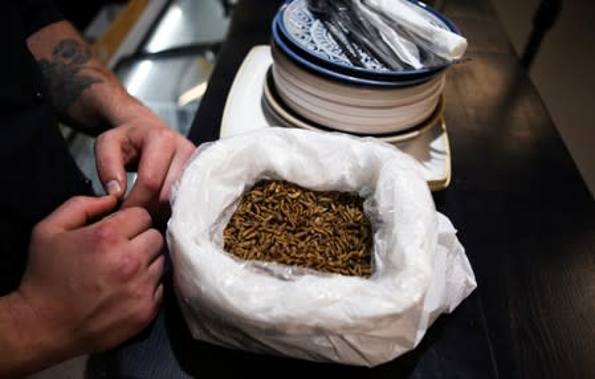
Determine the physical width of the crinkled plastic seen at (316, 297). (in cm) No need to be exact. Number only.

26

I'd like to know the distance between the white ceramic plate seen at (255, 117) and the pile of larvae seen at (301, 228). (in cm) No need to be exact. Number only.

19

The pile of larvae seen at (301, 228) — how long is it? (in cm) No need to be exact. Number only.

14

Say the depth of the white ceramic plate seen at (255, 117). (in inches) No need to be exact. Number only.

26

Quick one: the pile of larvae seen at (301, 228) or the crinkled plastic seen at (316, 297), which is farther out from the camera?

pile of larvae

